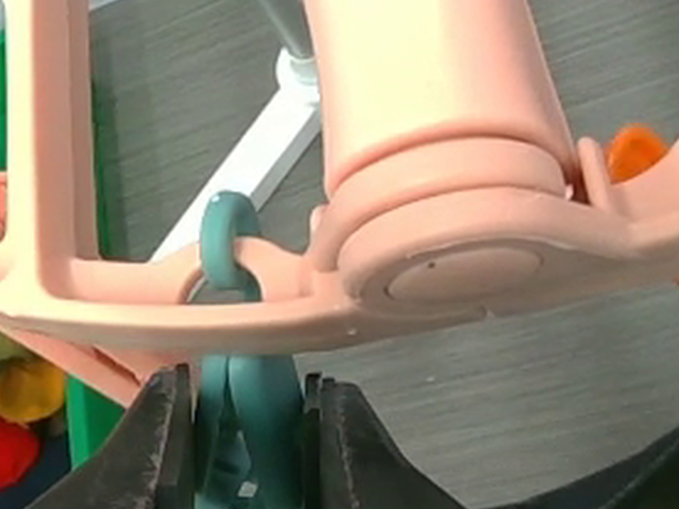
Prompt: what depth is the spot at pixel (466, 195) at
Answer in centimetres. Just the number.
Response: 9.9

Prompt: Say the depth of the spot at pixel (298, 121). Answer in centimetres. Just the number.
Response: 57.1

Prompt: Is the spot at pixel (99, 141) in excess of 90 cm from the lens? True or false?
Response: False

Prompt: Can you see whether the spot at pixel (503, 438) or the spot at pixel (57, 502) is farther from the camera?
Response: spot at pixel (503, 438)

Prompt: Tell me how far into the scene the spot at pixel (549, 25) sits, measured from the camera. Answer in centimetres. Just the number.
Response: 55.2

Prompt: I need the actual distance from the spot at pixel (298, 121) to the spot at pixel (503, 438), not the on-screen one. Answer in centimetres. Just the number.
Response: 21.9

